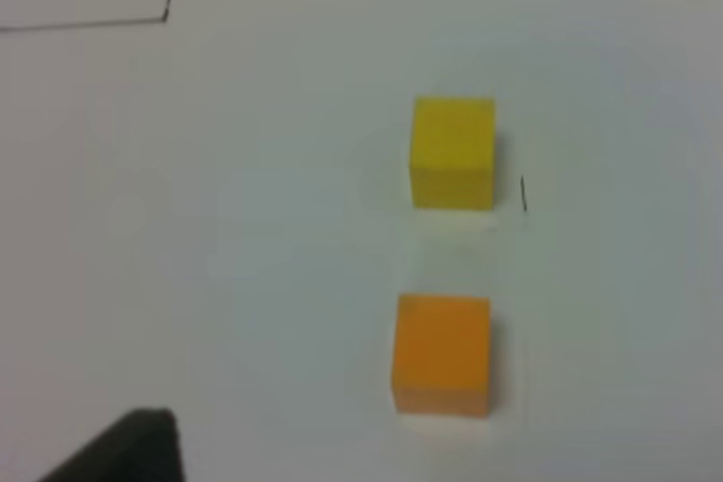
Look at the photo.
The yellow cube is located 0.223 m from the end effector's fingertips.
Only counting the approach direction, the orange block at (439, 376) is forward of the fingertip plane by 0.154 m.
